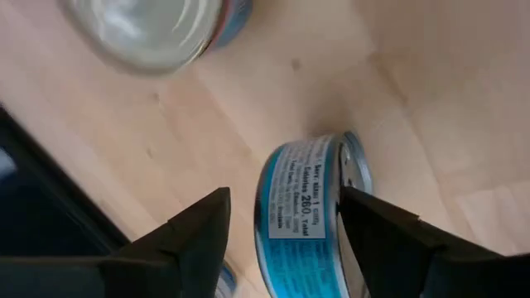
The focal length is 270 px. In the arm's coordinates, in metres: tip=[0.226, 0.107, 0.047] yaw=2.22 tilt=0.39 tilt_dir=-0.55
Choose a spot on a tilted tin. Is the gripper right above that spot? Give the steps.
Tilted tin: at (310, 210)
Going straight down, the gripper lands at: (291, 198)
Offset right in the picture ≈ 0.011 m
Offset up in the picture ≈ 0.008 m (as if seen from straight overhead; perspective puts the point's pixel below the landing spot)
Picture right, in the arm's axes = (cos(yaw), sin(yaw)) = (cos(2.22), sin(2.22)) = (-0.605, 0.797)
Picture up, in the arm's axes = (-sin(yaw), cos(yaw)) = (-0.797, -0.605)
Move = offset right * picture right + offset up * picture up = 0.011 * (-0.605, 0.797) + 0.008 * (-0.797, -0.605) = (-0.013, 0.004) m
New position = tip + move = (0.226, 0.107) + (-0.013, 0.004) = (0.213, 0.111) m
Distance to move = sqrt((-0.013)^2 + 0.004^2) = 0.014 m
Lined up (within 0.02 m)? 0.014 < 0.02, so yes
